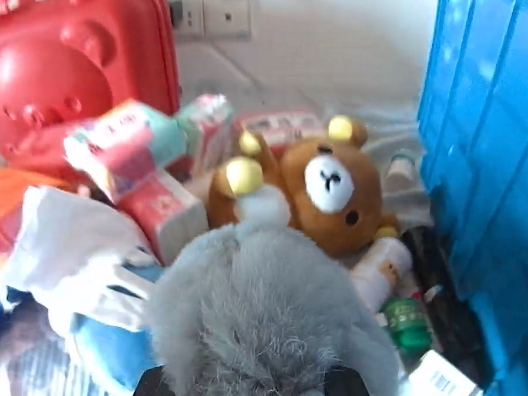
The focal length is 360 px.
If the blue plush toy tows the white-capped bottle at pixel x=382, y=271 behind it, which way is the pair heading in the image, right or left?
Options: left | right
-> left
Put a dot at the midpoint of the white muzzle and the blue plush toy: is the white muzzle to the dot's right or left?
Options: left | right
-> right
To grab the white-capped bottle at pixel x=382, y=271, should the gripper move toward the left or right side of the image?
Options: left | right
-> right
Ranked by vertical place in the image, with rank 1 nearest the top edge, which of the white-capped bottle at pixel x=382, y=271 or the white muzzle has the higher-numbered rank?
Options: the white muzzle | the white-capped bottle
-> the white-capped bottle
